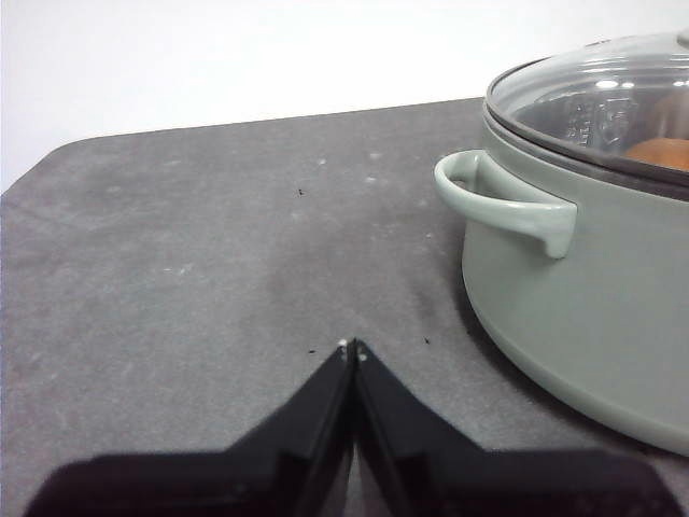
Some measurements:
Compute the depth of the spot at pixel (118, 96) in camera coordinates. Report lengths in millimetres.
691 mm

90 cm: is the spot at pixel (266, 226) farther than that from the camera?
no

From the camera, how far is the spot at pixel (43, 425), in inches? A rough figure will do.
11 in

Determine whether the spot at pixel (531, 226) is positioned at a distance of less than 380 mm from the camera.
yes

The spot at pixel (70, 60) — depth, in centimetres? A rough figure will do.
66 cm

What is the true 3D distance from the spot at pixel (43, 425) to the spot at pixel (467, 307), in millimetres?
267 mm

